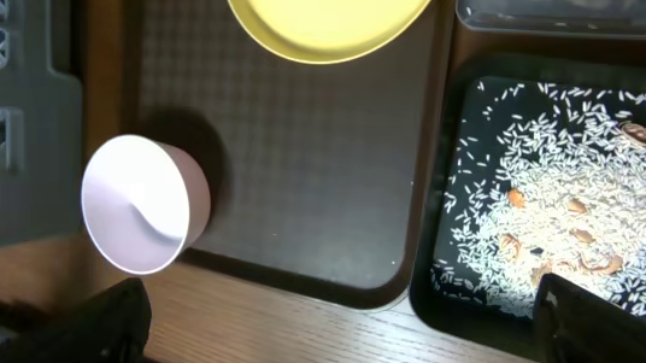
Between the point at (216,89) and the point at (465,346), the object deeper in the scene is the point at (216,89).
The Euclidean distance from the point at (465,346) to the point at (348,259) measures 10.8 cm.
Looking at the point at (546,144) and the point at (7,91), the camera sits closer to the point at (546,144).
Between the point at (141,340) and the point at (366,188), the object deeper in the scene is the point at (366,188).
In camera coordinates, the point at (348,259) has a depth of 32.0 cm.
